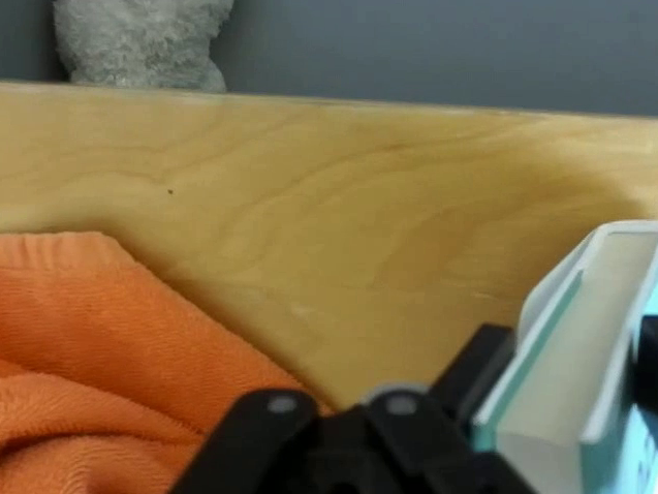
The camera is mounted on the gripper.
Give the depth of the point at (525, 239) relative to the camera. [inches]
roughly 10.5 inches

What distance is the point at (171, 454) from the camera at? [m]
roughly 0.278 metres

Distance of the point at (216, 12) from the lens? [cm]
roughly 44.7 centimetres

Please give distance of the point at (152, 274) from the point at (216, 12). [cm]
roughly 21.8 centimetres

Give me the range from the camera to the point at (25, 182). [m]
roughly 0.285 metres

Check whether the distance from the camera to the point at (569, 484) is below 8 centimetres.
nope

